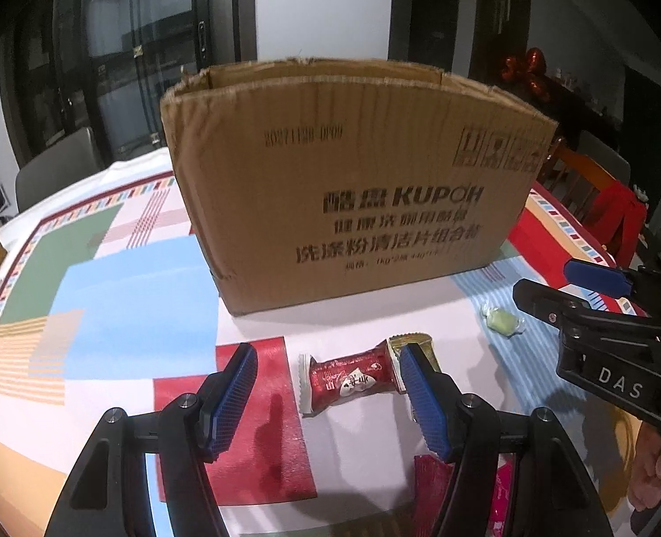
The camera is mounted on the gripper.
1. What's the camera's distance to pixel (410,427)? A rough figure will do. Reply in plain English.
I'd estimate 13 centimetres.
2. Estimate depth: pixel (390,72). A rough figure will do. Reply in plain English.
That's 20 centimetres.
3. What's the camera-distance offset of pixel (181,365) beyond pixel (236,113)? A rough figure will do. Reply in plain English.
7 centimetres, approximately.
